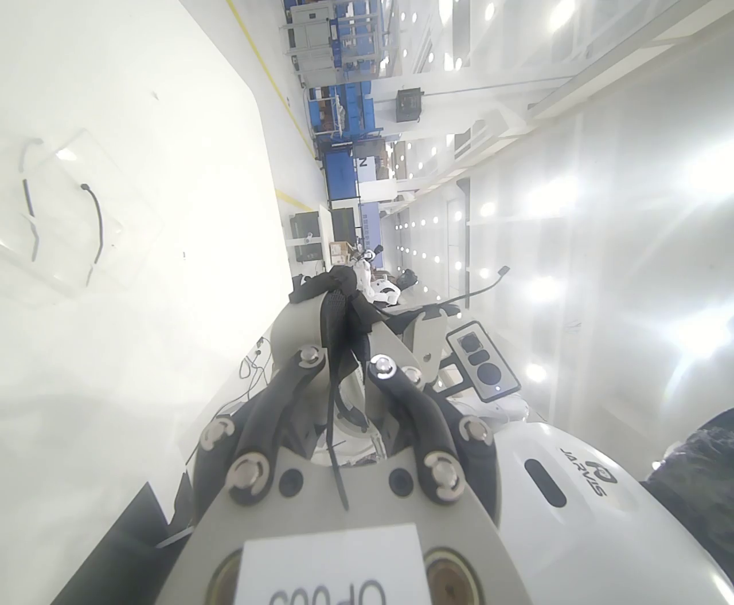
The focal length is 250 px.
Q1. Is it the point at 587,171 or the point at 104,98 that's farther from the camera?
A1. The point at 587,171.

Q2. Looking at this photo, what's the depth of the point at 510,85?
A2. 415 centimeters.

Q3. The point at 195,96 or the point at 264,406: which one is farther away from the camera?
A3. The point at 195,96.

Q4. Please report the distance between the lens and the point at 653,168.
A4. 297 centimeters.

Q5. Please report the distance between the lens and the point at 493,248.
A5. 534 centimeters.

